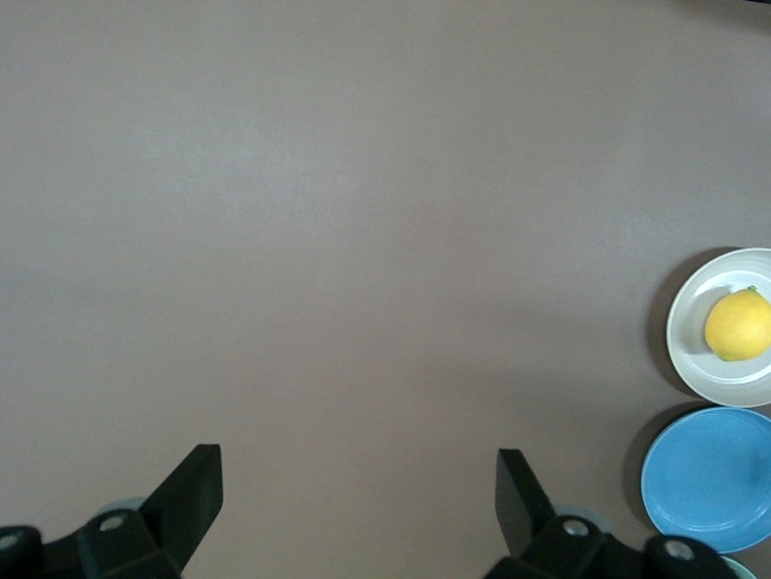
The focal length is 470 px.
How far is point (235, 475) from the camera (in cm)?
62.9
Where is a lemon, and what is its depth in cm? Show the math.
Pixel: (737, 331)
Opposite edges: (737, 292), (737, 360)
Size in the image = 360 - 292 = 68 px
Physical size: about 7.8 cm
Distance from the camera = focal length * physical size / size in the image = 470 * 7.8 / 68 = 53.9 cm
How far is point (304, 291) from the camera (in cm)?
59.5
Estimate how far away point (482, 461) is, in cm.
61.8
